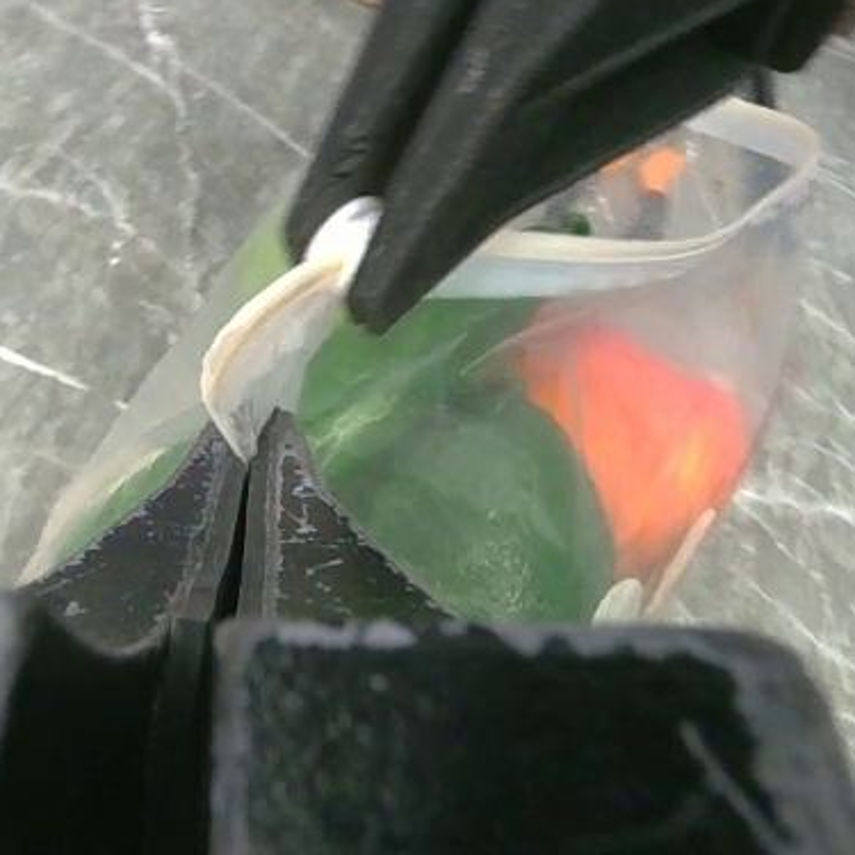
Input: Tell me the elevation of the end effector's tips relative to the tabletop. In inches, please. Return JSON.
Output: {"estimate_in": 9.0}
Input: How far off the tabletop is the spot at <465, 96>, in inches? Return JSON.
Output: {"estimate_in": 10.9}
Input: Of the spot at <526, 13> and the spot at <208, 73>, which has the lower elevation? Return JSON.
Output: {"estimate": "spot at <208, 73>"}
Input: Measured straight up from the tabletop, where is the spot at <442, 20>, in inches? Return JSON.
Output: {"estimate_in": 11.1}
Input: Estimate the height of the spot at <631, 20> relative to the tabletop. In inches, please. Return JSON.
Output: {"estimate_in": 11.1}
